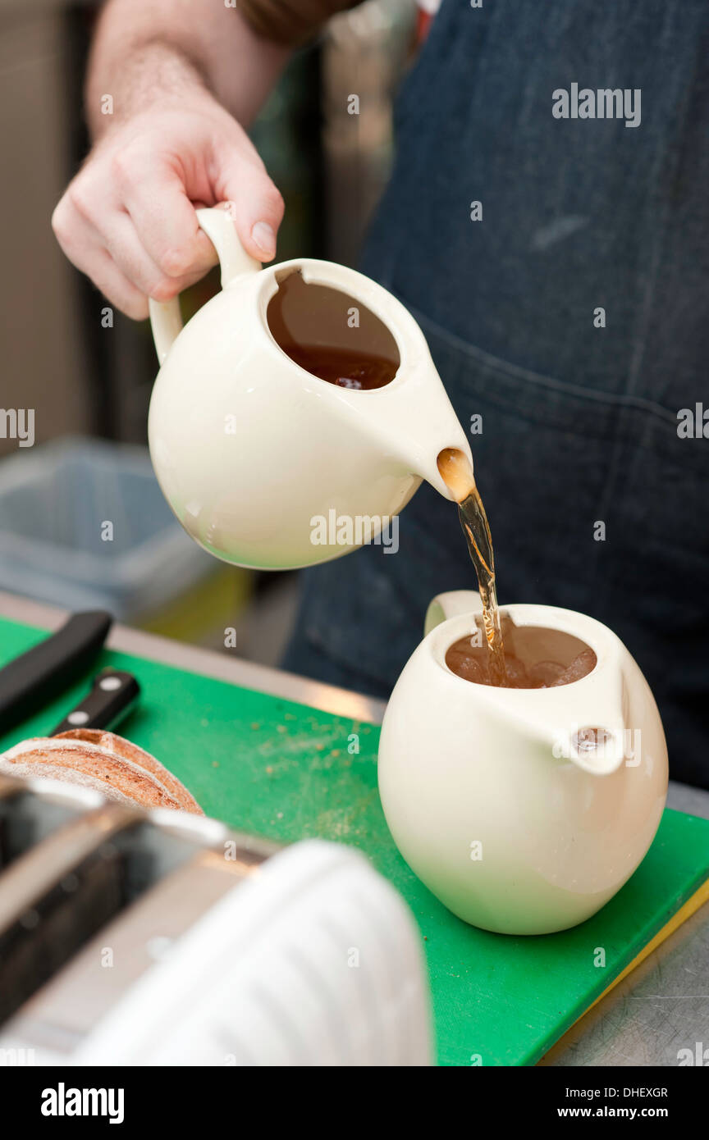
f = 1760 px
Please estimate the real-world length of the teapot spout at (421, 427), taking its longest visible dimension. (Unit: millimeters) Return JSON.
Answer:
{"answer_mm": 55}
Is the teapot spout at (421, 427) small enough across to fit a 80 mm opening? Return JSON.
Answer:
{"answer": true}
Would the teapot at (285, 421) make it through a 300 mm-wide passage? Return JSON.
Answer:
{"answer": true}
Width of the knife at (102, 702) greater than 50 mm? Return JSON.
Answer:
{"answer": false}
